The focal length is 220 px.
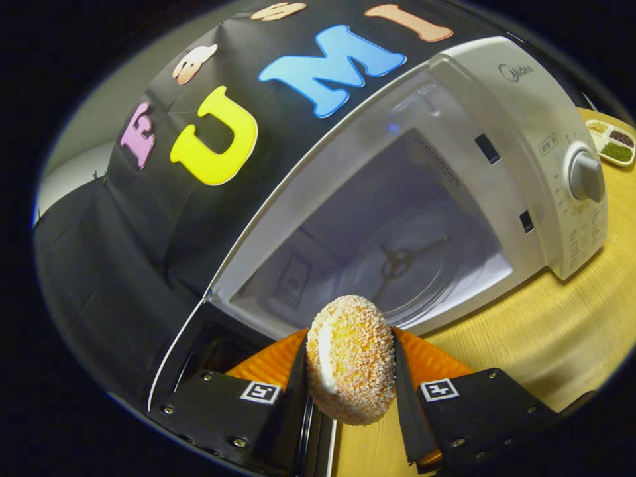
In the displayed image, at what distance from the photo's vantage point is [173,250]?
0.72m

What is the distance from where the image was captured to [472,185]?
4.14 inches

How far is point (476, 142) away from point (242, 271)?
216 millimetres

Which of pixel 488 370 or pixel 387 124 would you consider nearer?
pixel 488 370

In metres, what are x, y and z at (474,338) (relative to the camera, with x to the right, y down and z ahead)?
(0.164, 0.124, 0.159)

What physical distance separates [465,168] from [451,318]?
0.591 feet

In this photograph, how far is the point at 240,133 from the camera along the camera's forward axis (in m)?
0.53

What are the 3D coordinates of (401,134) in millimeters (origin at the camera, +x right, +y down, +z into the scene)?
(44, -66, 97)

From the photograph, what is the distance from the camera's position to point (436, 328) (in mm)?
209

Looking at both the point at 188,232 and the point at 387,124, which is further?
the point at 188,232

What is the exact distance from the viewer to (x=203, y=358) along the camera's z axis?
161mm

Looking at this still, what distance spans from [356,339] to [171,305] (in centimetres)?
98.6

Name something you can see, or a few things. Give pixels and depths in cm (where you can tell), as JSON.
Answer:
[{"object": "food", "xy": [350, 358], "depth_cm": 9.1}, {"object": "open microwave", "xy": [426, 191]}]

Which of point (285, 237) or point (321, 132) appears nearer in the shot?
point (285, 237)

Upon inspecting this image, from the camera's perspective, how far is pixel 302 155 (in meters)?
0.54

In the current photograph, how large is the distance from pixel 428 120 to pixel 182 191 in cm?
80.6

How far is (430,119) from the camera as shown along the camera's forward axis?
8.7 cm

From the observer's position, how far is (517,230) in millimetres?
109
